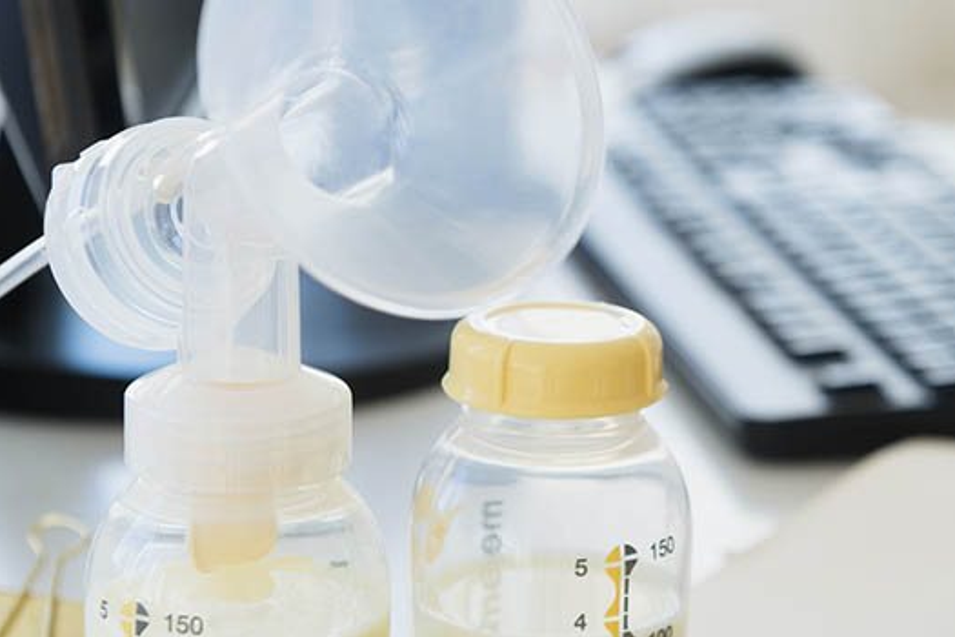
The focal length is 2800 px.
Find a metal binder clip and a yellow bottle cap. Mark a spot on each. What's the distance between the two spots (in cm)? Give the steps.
Metal binder clip: at (30, 617), depth: about 70.6 cm
Yellow bottle cap: at (555, 361), depth: about 59.3 cm
Gap in the image plane: about 14.8 cm
Depth gap = 70.6 - 59.3 = 11.3 cm
Straight-line distance = sqrt(gap in the image plane^2 + depth gap^2) = sqrt(14.8^2 + 11.3^2) = 18.6 cm
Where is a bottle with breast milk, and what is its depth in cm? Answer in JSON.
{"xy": [550, 579], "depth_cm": 61.8}
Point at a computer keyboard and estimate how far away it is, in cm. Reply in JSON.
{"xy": [864, 281], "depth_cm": 99.6}
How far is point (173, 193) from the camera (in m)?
0.572
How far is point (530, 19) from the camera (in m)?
0.566
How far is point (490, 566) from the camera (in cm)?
62.4
